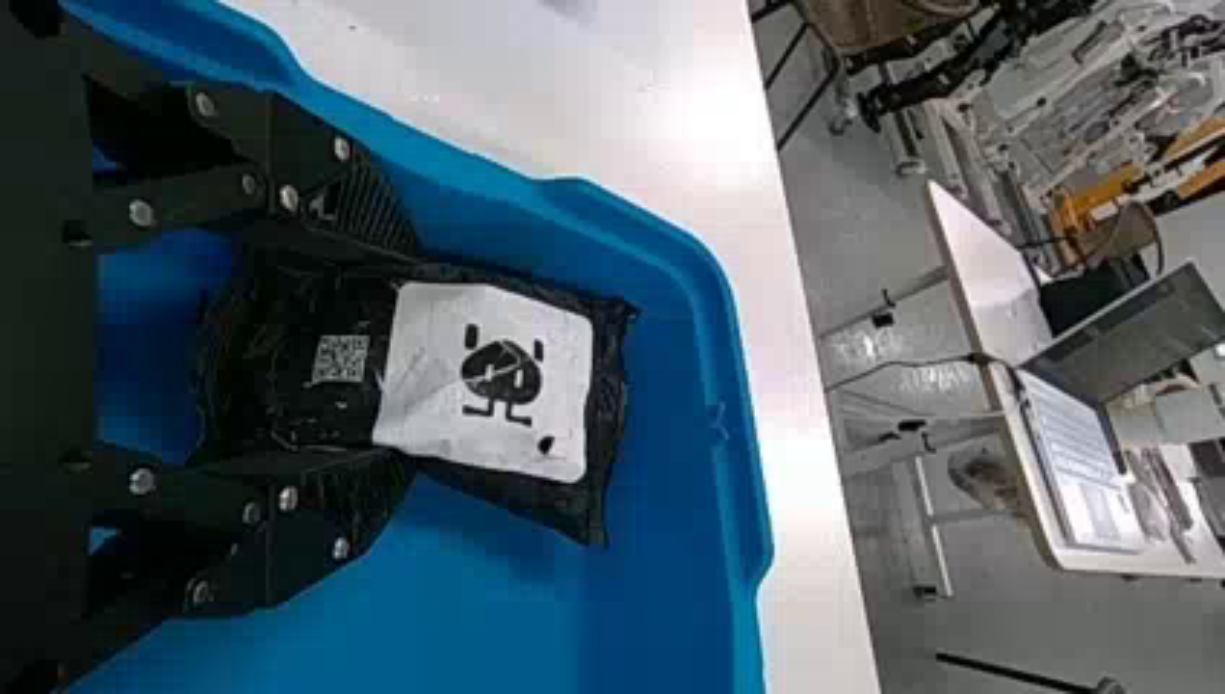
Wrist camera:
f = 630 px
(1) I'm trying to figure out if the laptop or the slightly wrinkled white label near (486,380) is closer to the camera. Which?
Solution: slightly wrinkled white label
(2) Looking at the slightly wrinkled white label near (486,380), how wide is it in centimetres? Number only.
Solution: 6.0
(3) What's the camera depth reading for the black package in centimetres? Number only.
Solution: 17.1
